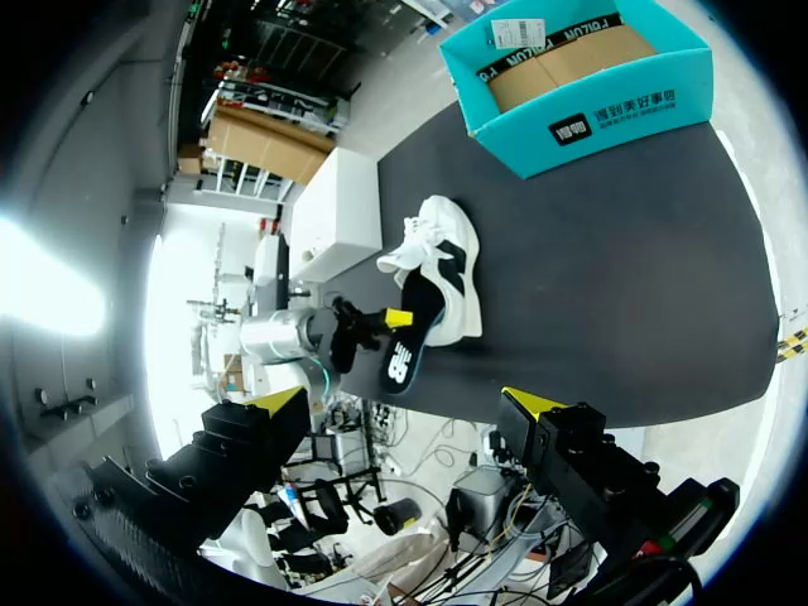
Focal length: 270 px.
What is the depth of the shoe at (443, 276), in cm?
49.5
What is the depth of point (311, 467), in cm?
205.6
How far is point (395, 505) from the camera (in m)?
1.509
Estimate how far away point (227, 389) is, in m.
3.257
